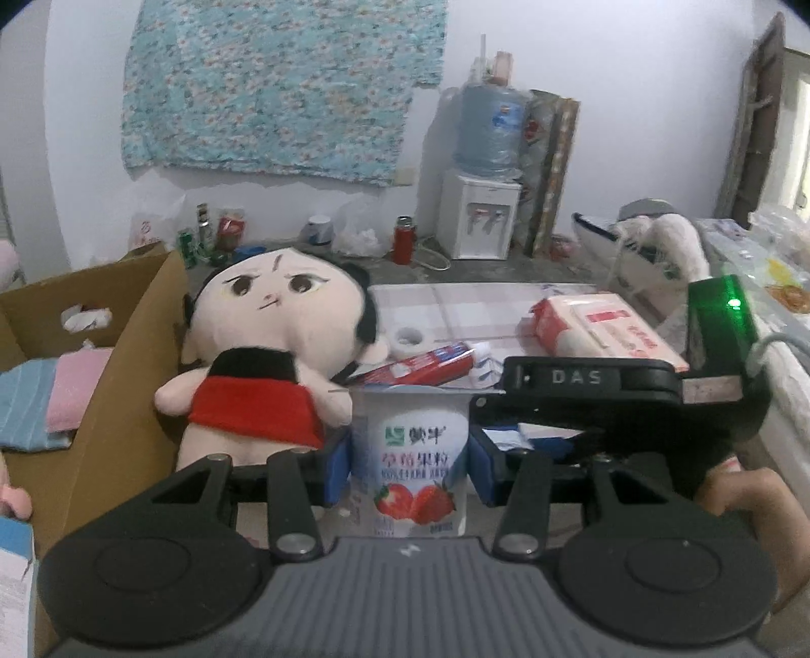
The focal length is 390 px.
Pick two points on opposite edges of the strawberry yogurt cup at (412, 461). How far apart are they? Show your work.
Actual span ~ 3.7 cm
Edges: (353, 459), (464, 464)
Apparent span = sqrt((464 - 353)**2 + (464 - 459)**2) = 111 px
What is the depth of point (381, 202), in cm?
164.2
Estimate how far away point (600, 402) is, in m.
0.139
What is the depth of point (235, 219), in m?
1.468
